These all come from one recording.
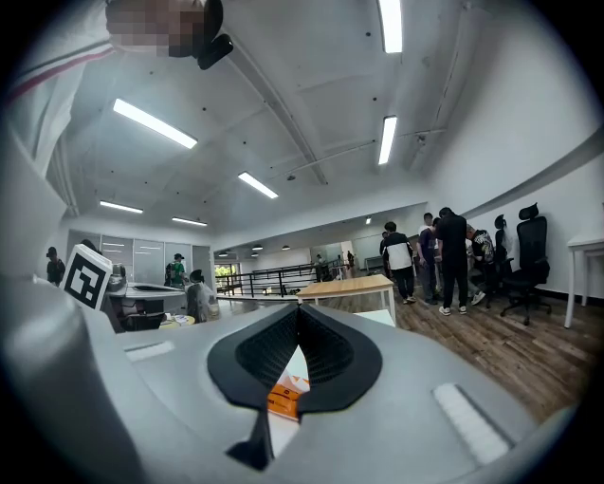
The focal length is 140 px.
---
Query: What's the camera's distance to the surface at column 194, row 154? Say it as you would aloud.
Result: Two hundred ten centimetres
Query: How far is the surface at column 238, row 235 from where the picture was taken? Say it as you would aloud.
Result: Four hundred seventy-four centimetres
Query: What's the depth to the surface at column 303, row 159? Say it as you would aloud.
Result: Two hundred eighty-five centimetres
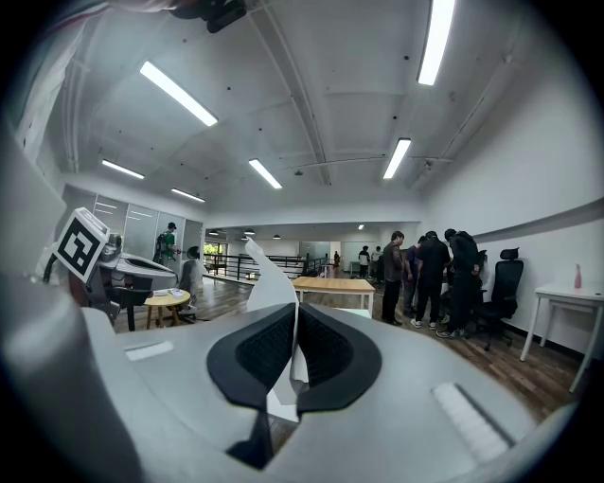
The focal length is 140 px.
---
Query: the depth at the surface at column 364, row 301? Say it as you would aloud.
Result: Three hundred centimetres
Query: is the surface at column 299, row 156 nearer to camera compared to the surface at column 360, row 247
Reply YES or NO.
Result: YES
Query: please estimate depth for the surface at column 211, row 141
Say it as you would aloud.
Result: Two hundred thirty centimetres
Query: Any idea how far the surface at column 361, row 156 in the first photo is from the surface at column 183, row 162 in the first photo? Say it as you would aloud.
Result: Three hundred eighty-four centimetres
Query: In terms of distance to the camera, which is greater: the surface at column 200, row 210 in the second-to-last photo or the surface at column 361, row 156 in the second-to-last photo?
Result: The surface at column 200, row 210 in the second-to-last photo
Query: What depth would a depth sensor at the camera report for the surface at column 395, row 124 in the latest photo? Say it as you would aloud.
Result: One hundred sixty-two centimetres
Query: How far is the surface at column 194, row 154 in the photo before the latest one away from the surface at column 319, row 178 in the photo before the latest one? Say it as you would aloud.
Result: Two hundred eighty-seven centimetres
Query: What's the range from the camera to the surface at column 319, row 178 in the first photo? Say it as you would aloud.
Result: Three hundred forty-two centimetres
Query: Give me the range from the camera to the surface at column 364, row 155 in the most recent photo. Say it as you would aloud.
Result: Two hundred fifty-four centimetres
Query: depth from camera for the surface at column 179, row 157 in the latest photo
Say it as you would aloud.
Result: Two hundred sixty-one centimetres
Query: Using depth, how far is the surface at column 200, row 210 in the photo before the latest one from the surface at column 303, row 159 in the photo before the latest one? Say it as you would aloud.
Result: Four hundred two centimetres
